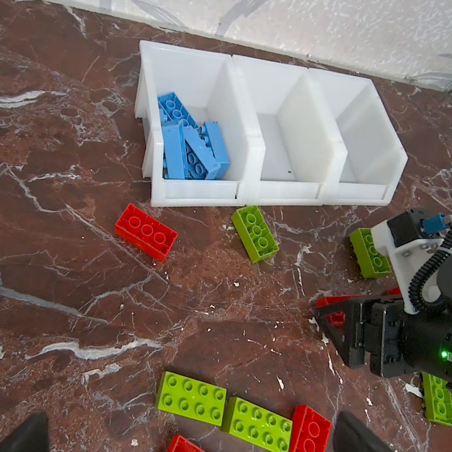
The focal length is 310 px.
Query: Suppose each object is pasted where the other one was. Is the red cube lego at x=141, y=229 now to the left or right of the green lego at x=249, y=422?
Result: right
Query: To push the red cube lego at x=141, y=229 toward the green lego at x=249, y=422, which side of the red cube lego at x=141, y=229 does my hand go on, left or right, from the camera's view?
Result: left
